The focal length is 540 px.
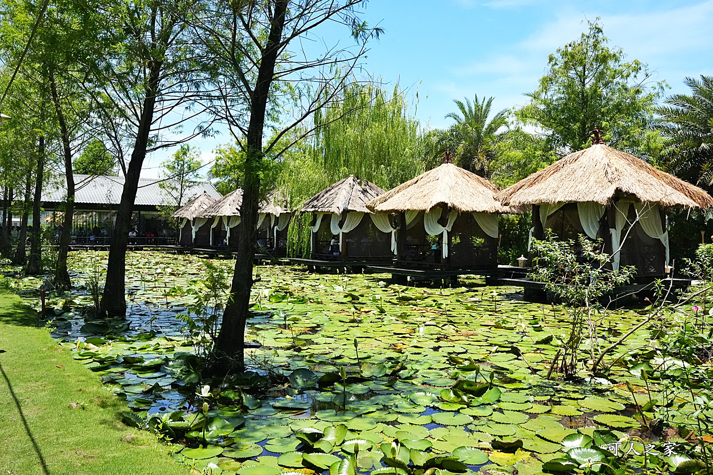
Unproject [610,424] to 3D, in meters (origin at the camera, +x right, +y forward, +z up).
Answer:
(1.85, 3.94, -1.37)

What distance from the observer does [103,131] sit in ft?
28.5

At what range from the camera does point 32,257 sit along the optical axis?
556 inches

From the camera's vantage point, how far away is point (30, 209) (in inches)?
615

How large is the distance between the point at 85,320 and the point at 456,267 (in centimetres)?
964

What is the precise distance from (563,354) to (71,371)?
15.9 feet

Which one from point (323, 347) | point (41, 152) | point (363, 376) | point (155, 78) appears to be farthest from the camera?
point (41, 152)

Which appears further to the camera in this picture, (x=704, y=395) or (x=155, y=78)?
(x=155, y=78)

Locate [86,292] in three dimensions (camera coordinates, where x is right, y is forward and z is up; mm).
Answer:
(-5609, 11203, -1147)

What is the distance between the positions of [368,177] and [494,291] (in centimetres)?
863

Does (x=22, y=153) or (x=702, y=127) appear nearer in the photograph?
(x=22, y=153)

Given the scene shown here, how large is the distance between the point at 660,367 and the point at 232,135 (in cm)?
418

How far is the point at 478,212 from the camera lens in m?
15.0

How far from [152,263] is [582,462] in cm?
1854

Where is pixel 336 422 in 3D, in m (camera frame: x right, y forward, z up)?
(-0.14, 3.93, -1.35)

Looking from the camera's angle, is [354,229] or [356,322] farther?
[354,229]

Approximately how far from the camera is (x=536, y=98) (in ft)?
70.5

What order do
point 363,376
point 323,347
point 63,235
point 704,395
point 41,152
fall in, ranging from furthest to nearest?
point 41,152 > point 63,235 > point 323,347 > point 363,376 > point 704,395

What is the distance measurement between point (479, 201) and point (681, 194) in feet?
16.3

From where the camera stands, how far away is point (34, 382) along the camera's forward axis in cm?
448

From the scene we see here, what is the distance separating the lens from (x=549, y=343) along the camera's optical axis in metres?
6.75

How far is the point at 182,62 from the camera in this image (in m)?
7.74

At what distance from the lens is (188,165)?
30.8 m
